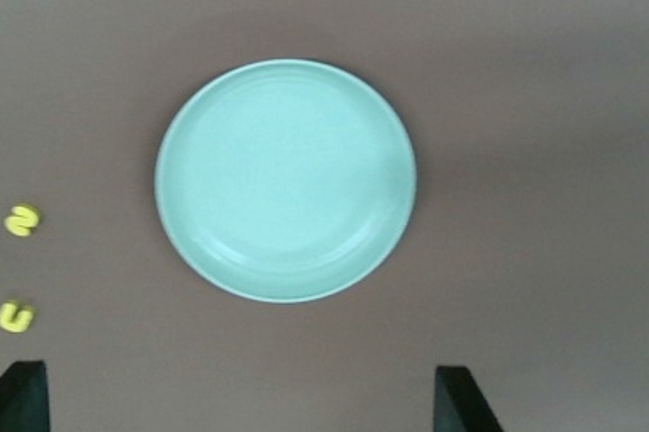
TCP lateral offset to the green plate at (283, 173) = 0.9 cm right.
measured depth of the green plate = 52.5 cm.
